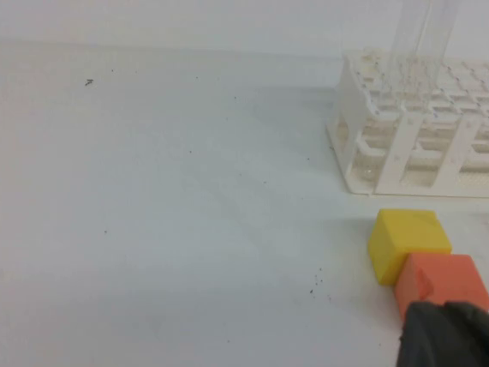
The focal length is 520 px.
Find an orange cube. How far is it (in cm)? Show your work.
Pixel: (441, 278)
Edges: (395, 288), (481, 278)
Size in pixels = sqrt((481 - 395)**2 + (288 - 278)**2) = 87 px
Actual size ~ 4.5 cm
Depth = focal length * actual size / size in pixels = 520 * 4.5 / 87 = 26.9 cm
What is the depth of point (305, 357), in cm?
25.6
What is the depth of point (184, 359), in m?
0.25
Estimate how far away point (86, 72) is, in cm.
48.9
